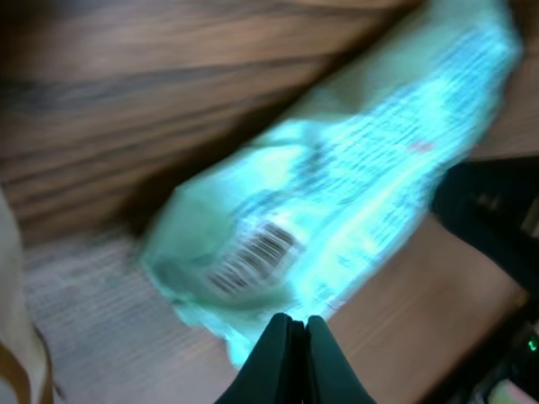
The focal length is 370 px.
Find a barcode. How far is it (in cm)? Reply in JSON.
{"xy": [249, 267], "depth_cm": 9.1}
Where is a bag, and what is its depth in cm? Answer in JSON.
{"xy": [280, 228], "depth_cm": 9.1}
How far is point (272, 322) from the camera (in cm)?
8.6
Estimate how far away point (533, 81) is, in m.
0.19
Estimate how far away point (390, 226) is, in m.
0.12
